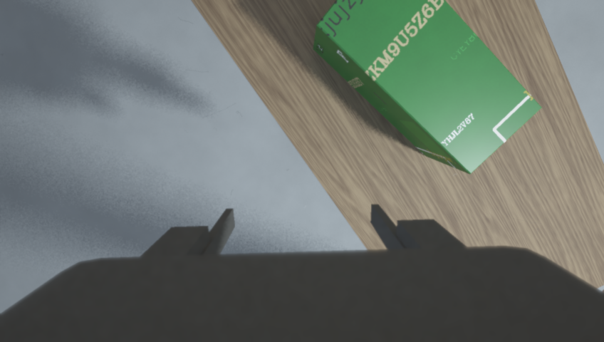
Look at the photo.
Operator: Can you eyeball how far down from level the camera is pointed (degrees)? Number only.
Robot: 76
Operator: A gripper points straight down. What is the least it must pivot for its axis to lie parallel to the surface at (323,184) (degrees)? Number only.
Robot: 86
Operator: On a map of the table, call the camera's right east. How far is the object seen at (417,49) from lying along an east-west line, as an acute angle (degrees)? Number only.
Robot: 41
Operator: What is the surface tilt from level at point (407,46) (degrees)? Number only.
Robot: 0
